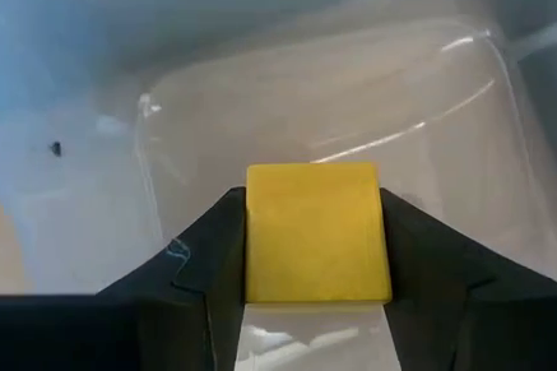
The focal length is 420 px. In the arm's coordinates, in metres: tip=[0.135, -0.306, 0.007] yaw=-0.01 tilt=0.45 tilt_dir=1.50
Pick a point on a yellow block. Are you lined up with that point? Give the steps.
Yellow block: pixel (314, 237)
Going straight down, the gripper lands at: (318, 210)
Gap right in the image ≈ -0.004 m
Gap up in the image ≈ -0.004 m
Image right, in the arm's axes = (cos(yaw), sin(yaw)) = (cos(-0.01), sin(-0.01)) = (1.000, -0.010)
Image up, in the arm's axes = (-sin(yaw), cos(yaw)) = (0.010, 1.000)
Move = gap right * image right + gap up * image up = -0.004 * (1.000, -0.010) + (-0.004) * (0.010, 1.000) = (-0.004, -0.004) m
Target = tip + move = (0.135, -0.306) + (-0.004, -0.004) = (0.131, -0.310) m
Length of the move = sqrt((-0.004)^2 + (-0.004)^2) = 0.006 m
Lined up (within 0.02 m)? 0.006 < 0.02, so yes
